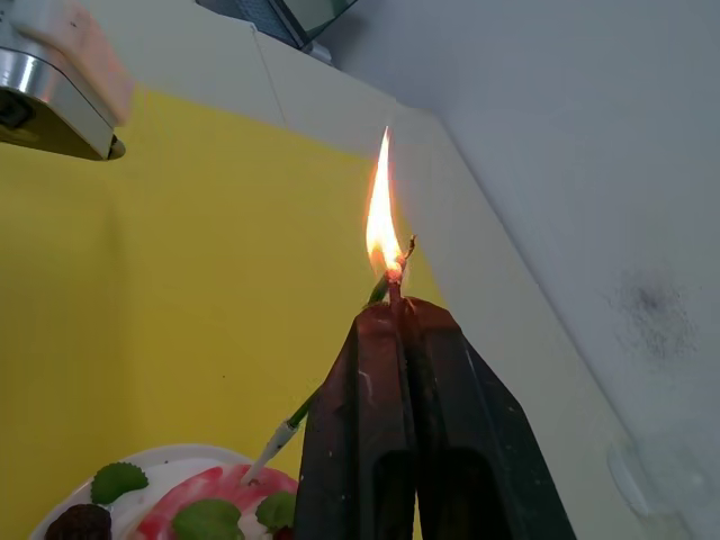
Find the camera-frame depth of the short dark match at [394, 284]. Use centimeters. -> 10.6 cm
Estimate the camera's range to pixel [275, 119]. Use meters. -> 0.498 m
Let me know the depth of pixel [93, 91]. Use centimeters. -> 14.4 cm
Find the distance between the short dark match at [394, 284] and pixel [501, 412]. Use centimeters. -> 4.5 cm
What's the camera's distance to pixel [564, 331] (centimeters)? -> 67.4 cm
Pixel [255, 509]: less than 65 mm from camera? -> no
